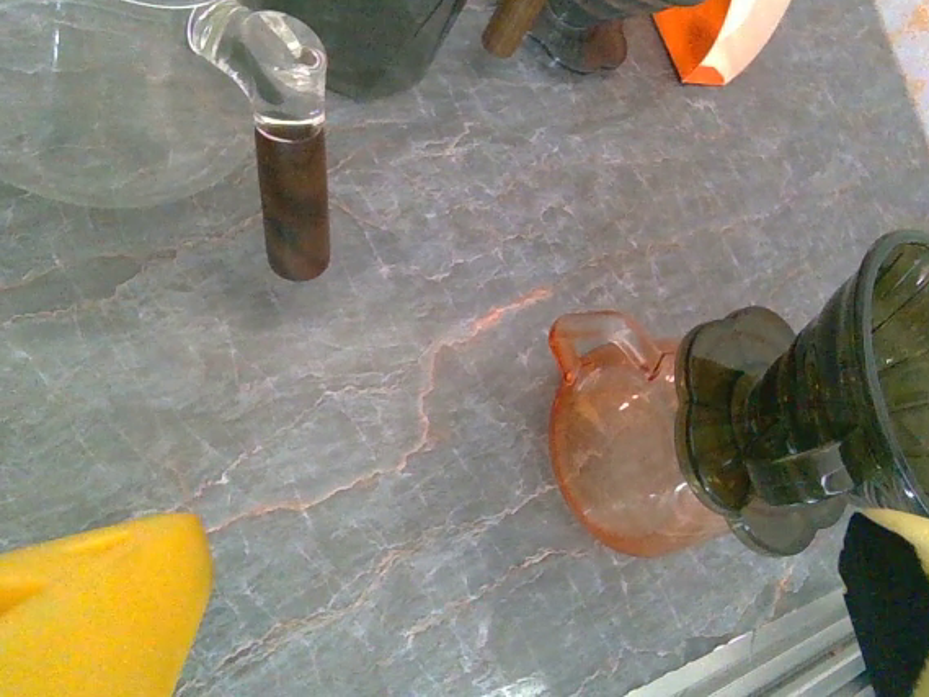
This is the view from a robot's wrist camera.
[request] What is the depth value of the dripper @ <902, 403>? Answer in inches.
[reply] 9.4 in
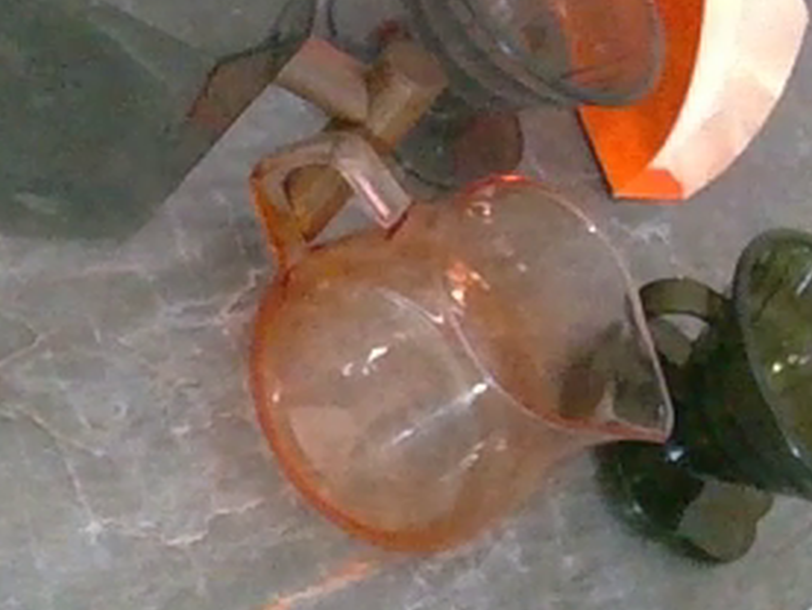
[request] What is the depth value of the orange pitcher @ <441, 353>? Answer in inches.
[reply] 15.8 in
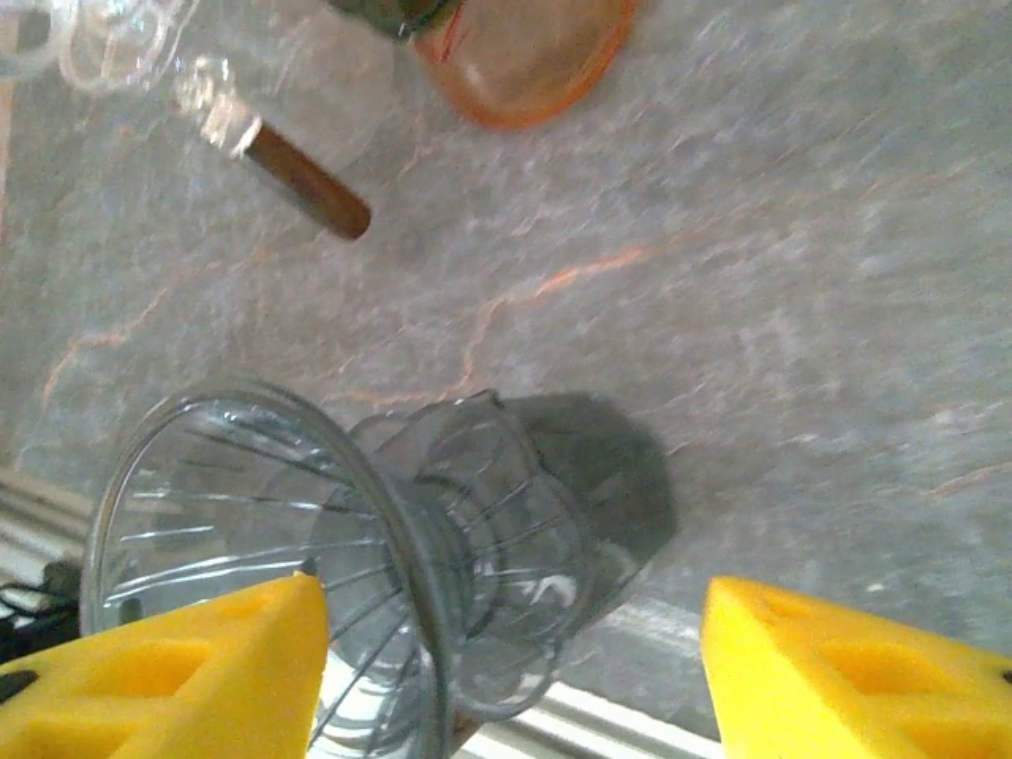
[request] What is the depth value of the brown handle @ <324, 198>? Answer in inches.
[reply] 10.8 in
